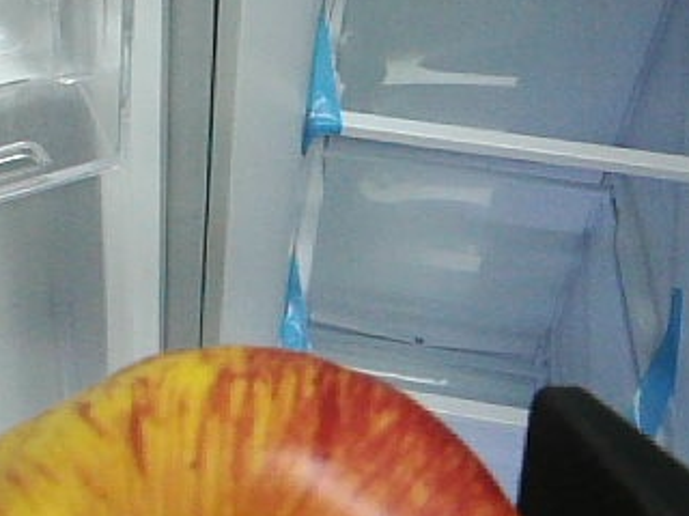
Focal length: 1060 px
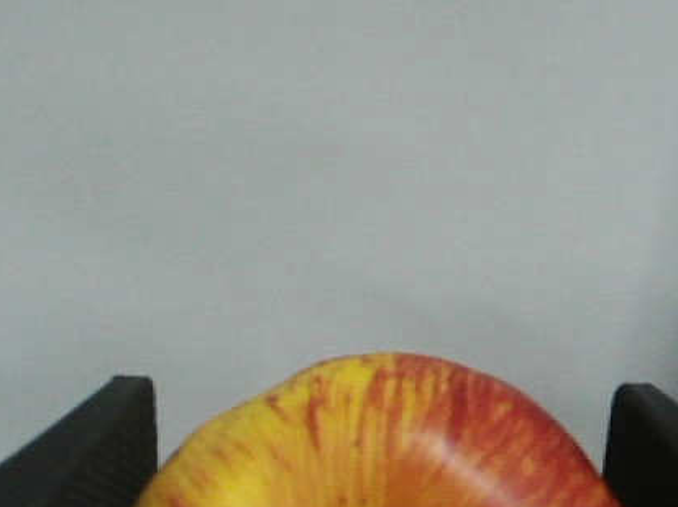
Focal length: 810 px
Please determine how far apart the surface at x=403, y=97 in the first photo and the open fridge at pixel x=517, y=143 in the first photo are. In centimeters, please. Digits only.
37.7
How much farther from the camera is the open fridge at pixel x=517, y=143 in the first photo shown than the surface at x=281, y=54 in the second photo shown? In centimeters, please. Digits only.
46.2
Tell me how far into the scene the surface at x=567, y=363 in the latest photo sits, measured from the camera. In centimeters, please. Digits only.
20.7
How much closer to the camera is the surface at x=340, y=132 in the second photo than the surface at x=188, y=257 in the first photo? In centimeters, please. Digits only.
30.5
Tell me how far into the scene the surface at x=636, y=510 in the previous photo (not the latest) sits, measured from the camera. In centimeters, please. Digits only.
9.6
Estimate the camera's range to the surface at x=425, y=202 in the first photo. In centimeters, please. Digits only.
109.8
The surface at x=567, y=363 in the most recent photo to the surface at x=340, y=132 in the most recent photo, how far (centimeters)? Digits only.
8.3
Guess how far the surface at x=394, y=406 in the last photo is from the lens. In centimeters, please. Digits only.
9.5
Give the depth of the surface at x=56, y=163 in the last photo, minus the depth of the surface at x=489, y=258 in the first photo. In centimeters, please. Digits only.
-93.0
